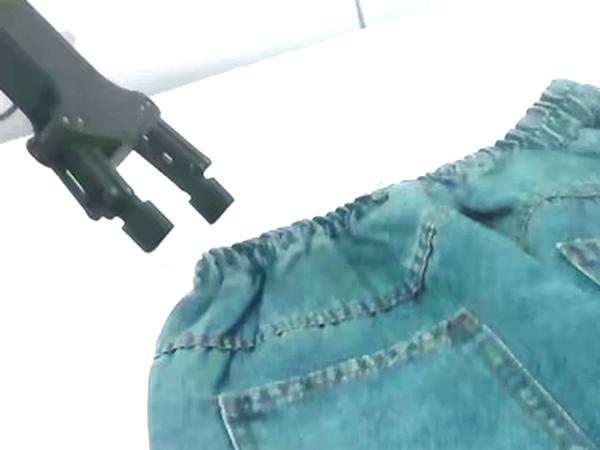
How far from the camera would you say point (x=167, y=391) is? ~0.502 m
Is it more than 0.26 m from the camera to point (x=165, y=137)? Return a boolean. true
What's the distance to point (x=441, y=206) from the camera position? ~0.551 m
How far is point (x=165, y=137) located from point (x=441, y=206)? ~0.147 m
